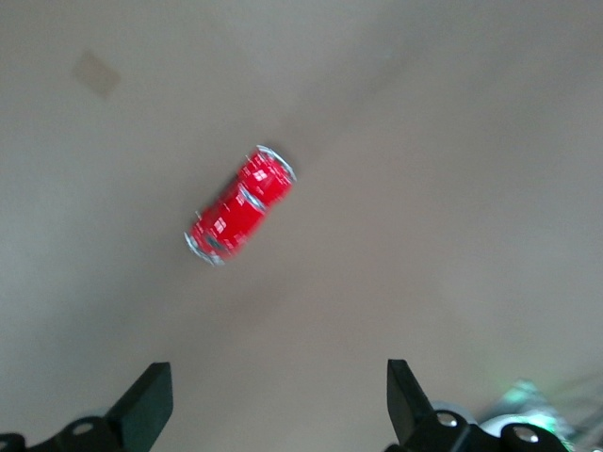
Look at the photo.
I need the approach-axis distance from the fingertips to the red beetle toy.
About 6.4 inches.
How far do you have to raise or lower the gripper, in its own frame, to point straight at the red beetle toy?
2.0 inches up.
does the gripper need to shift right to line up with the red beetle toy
No.
